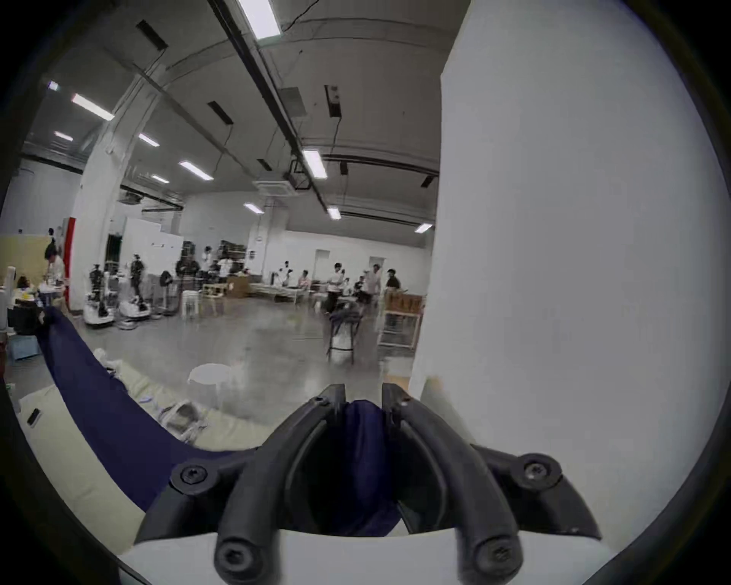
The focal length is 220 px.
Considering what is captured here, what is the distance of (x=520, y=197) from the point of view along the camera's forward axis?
0.462 meters

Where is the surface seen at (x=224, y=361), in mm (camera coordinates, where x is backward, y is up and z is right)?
(-2285, -858, -1787)

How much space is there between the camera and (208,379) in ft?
3.618

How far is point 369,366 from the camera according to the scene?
3.010m

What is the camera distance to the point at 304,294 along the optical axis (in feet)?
22.890

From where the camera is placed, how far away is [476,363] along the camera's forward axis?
0.591 m

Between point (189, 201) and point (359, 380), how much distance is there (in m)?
9.718

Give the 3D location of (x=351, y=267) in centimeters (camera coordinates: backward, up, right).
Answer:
(-707.6, 83.8, -46.0)

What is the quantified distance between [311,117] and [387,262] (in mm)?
4972

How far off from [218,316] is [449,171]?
493.1 cm

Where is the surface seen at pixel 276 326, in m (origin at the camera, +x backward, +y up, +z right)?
(-4.304, -0.692, -1.872)

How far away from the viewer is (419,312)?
4082 millimetres

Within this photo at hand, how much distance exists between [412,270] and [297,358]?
5.225 m

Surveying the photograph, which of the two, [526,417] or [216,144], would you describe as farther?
[216,144]

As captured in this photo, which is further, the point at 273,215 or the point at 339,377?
the point at 273,215

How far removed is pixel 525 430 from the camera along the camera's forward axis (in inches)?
12.03

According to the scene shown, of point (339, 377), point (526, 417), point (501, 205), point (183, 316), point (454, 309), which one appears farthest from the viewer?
point (183, 316)

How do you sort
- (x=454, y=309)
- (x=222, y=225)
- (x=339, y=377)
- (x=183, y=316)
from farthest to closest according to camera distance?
(x=222, y=225) > (x=183, y=316) > (x=339, y=377) > (x=454, y=309)

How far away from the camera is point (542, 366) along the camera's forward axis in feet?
1.062

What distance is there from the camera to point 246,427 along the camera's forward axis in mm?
787

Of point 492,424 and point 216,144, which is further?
point 216,144

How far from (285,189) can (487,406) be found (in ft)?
19.377

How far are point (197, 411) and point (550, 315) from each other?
1.296 m
